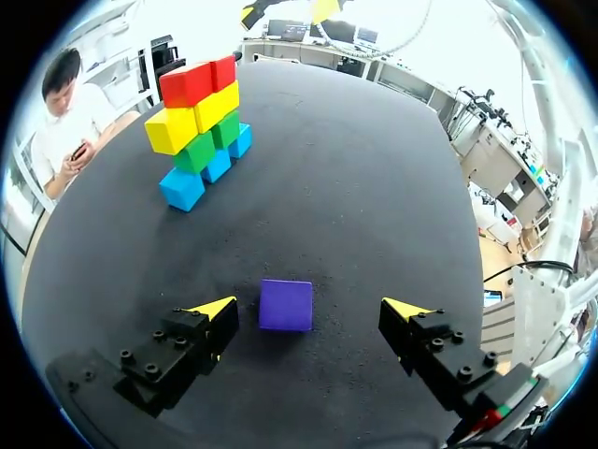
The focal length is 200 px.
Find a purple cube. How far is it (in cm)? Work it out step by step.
Pixel: (285, 301)
Endpoints: (259, 304), (311, 306)
Size in the image = √((311 − 259)² + (306 − 304)²) = 52 px
Actual size ≈ 3.0 cm
Depth = focal length × actual size / size in the image = 200 × 3.0 / 52 = 11.5 cm
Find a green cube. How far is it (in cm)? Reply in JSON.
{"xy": [192, 159], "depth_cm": 13.4}
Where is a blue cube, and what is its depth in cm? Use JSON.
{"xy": [181, 187], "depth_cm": 14.1}
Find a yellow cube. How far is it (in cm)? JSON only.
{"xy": [171, 128], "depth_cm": 9.9}
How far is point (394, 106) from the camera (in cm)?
40.2
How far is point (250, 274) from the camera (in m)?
0.143
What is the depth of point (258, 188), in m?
0.189
